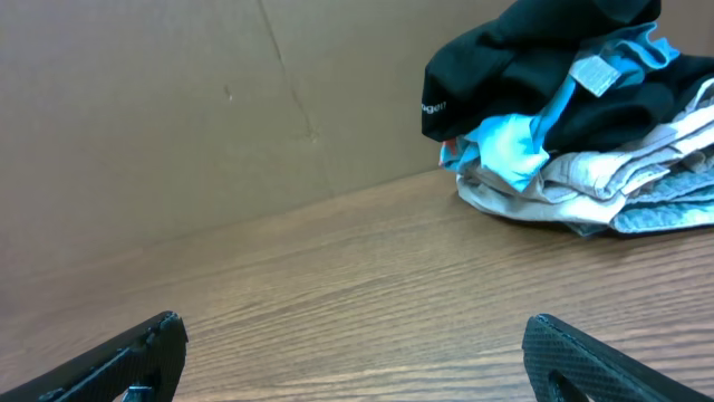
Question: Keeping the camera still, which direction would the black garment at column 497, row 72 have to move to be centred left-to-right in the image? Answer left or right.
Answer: Left.

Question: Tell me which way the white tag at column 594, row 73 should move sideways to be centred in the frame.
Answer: Left.

